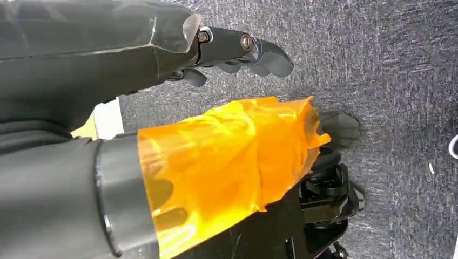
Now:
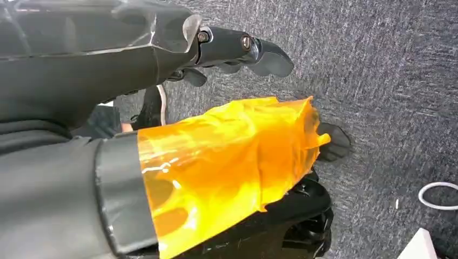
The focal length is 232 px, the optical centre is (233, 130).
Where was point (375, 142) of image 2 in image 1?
[382, 113]
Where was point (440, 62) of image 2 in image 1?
[412, 19]
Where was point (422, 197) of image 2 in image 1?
[454, 153]
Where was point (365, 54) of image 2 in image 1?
[341, 37]
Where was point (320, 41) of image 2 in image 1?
[296, 41]
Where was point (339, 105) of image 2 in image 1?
[335, 90]
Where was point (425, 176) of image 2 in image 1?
[447, 130]
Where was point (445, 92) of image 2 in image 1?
[430, 43]
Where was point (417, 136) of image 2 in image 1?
[421, 93]
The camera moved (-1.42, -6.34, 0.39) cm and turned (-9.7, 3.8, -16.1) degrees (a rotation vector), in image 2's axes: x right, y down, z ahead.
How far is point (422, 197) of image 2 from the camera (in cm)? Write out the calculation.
In image 1: (454, 153)
Lens distortion: small
Corrected for the turn = (454, 153) rotated by (9.7, -3.8, 16.1) degrees = (414, 168)
Shift in y = 168 − 197 = -29 px
Pixels from centre = 168 − 130 = 38 px
Depth = (focal length × move down − pixels from centre × move ahead) ÷ shift = (232 × (-6.34) − 38 × 0.39) ÷ (-29) = (-1470.88 − 14.82) ÷ (-29) = -1485.7 ÷ (-29) = 51.2 cm
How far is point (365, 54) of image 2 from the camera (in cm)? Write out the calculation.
In image 1: (341, 37)
Lens distortion: small
Corrected for the turn = (341, 37) rotated by (9.7, -3.8, 16.1) degrees = (358, 27)
Shift in y = 27 − 54 = -27 px
Pixels from centre = 27 − 130 = -103 px
Depth = (focal length × move down − pixels from centre × move ahead) ÷ shift = (232 × (-6.34) − (-103) × 0.39) ÷ (-27) = (-1470.88 − (-40.17)) ÷ (-27) = -1430.71 ÷ (-27) = 53.0 cm
